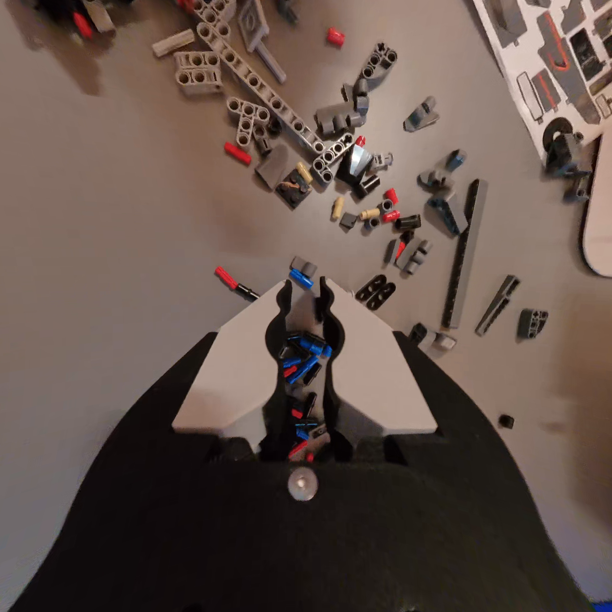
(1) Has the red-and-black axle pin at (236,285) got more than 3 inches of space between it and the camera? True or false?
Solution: True
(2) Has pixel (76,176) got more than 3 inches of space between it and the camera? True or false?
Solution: True
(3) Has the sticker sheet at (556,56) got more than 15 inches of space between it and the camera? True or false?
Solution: False
